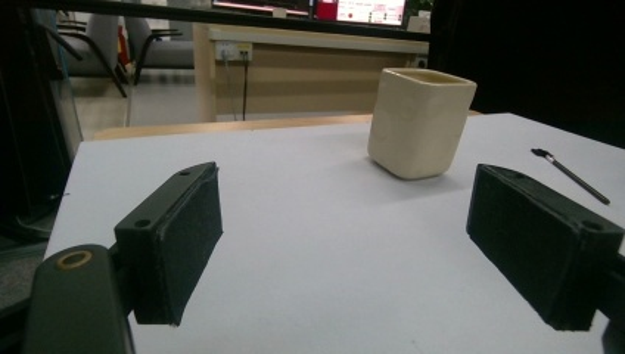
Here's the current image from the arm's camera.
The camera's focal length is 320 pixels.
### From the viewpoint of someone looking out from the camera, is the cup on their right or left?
right

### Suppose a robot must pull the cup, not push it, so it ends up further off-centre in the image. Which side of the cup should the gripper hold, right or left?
right

